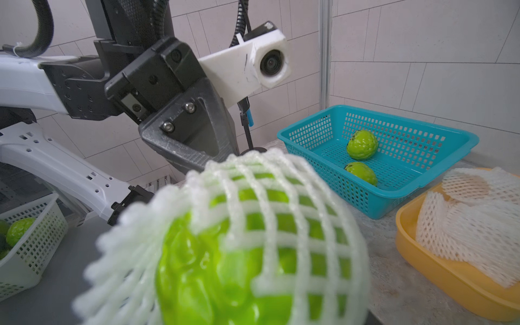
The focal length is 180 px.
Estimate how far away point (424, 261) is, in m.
0.270
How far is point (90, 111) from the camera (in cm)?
19.0
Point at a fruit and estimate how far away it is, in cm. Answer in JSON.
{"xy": [361, 147], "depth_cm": 49.3}
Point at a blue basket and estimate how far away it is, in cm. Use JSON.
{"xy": [421, 148], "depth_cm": 43.3}
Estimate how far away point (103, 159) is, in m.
0.626
